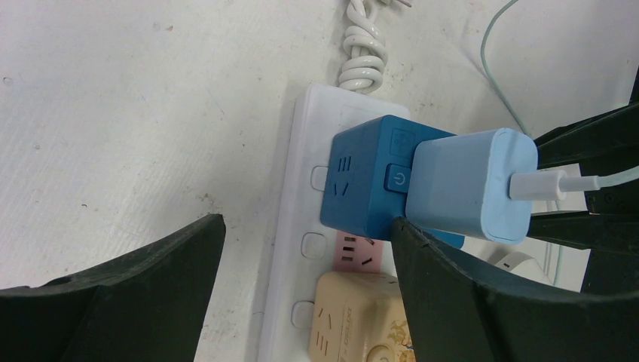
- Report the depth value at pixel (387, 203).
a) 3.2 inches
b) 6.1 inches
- b
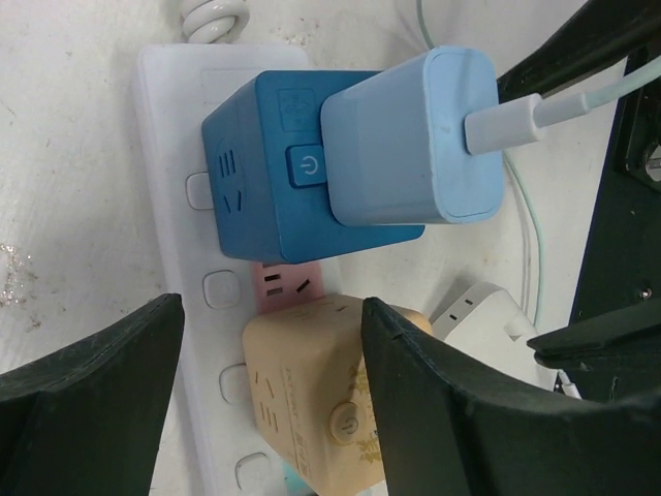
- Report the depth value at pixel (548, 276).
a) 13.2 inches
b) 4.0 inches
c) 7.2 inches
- a
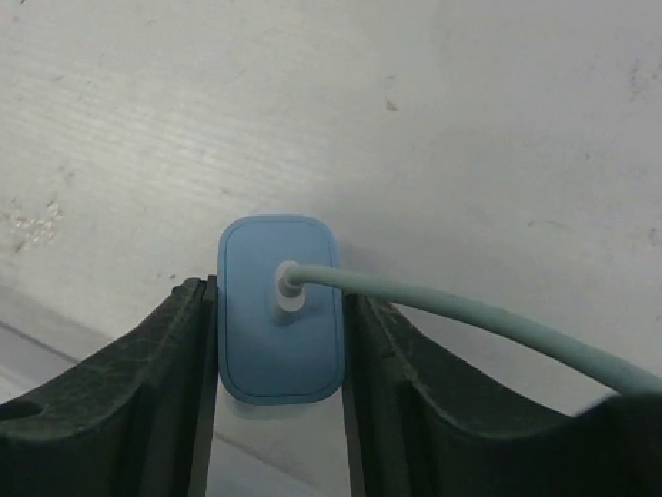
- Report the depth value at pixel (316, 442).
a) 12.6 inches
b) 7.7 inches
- b
